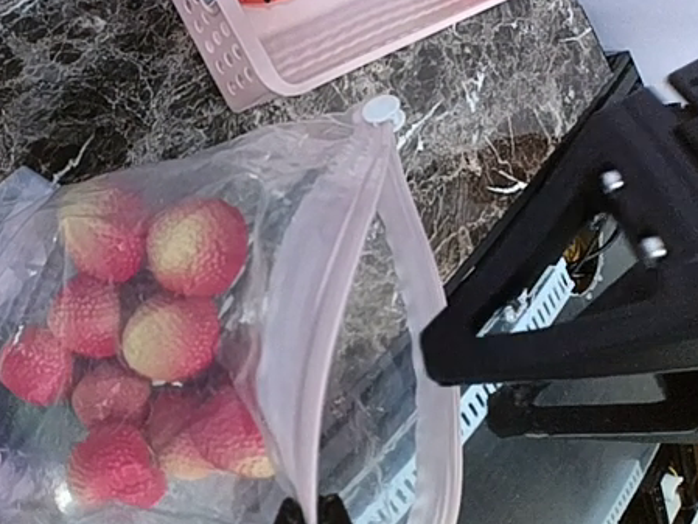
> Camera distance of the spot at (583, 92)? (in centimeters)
56.1 cm
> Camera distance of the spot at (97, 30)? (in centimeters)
27.9 cm
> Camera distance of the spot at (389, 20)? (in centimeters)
39.6 cm
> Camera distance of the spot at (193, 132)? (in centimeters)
31.6 cm
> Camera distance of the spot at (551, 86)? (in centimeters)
52.3 cm
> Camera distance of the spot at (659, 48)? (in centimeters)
59.8 cm
